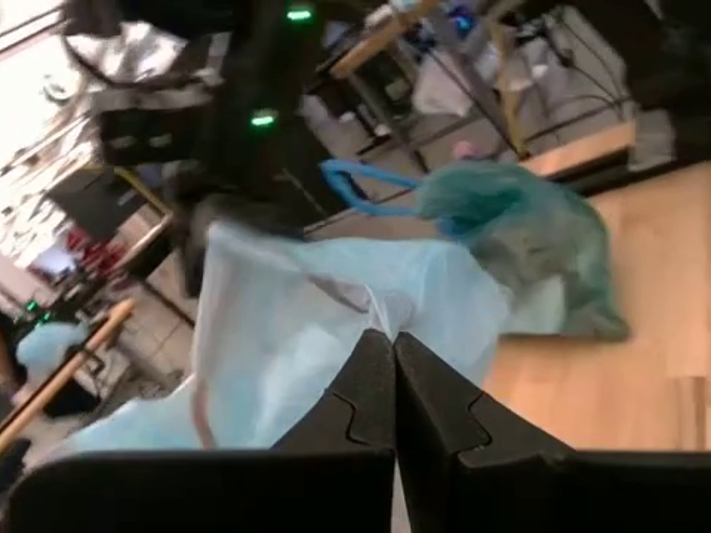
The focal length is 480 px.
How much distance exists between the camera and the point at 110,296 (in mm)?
2616

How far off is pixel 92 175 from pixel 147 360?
1.031 meters

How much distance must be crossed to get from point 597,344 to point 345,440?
0.511 metres

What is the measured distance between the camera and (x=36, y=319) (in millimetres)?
2266

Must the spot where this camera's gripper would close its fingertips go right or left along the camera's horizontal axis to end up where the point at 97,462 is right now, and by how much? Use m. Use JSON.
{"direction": "left", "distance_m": 0.029}

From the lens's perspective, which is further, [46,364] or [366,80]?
[366,80]

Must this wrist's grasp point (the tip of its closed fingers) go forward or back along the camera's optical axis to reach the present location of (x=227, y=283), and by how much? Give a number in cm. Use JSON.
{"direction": "forward", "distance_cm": 10.2}

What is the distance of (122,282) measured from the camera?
2760mm

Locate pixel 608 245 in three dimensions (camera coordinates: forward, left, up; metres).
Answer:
(0.533, -0.282, 0.024)

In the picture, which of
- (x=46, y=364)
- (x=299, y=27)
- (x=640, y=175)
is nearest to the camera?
(x=299, y=27)

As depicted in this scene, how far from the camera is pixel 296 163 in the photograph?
12.099 feet

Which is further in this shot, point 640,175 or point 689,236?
point 640,175

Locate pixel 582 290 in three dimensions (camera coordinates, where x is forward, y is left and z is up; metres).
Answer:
(0.511, -0.243, -0.026)

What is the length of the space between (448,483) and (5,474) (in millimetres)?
2800

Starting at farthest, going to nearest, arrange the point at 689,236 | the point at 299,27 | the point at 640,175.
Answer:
1. the point at 640,175
2. the point at 689,236
3. the point at 299,27

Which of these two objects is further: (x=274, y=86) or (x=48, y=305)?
(x=48, y=305)

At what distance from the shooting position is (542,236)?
1.748 ft

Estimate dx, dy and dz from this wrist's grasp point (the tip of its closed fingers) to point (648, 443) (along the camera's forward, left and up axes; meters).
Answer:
(0.284, -0.233, -0.127)

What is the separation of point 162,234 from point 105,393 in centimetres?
92.8

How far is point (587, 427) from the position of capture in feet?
1.435

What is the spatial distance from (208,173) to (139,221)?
2791 millimetres

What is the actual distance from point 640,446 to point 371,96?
103.09 inches

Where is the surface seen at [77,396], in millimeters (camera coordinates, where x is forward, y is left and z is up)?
(2382, 1395, -651)

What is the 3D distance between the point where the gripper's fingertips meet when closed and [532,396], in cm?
44.8

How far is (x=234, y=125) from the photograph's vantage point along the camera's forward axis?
10.35 inches

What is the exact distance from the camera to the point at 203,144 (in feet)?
0.869

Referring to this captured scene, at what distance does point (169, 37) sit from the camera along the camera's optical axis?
24.3cm
